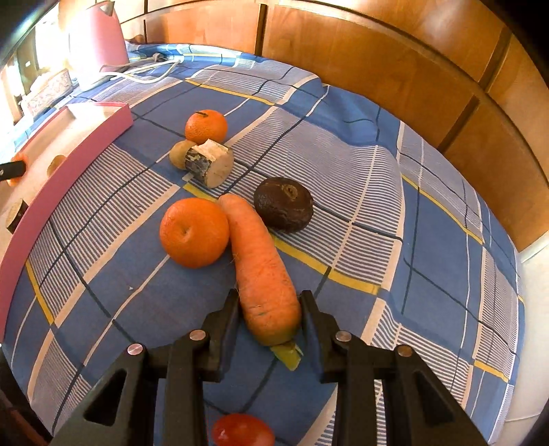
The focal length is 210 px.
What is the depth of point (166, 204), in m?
0.145
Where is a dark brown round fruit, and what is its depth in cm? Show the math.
Pixel: (283, 203)
Endpoints: (254, 204), (312, 204)
Size in pixels = 312 - 254 = 58 px
True size: about 3.9 cm
Distance = focal length * true size / size in pixels = 210 * 3.9 / 58 = 14.1 cm
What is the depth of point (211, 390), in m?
0.091
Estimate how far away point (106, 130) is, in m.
0.147
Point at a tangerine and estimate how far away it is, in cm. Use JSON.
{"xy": [193, 225], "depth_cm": 10.6}
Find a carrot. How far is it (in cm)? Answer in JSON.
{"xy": [269, 304], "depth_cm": 10.1}
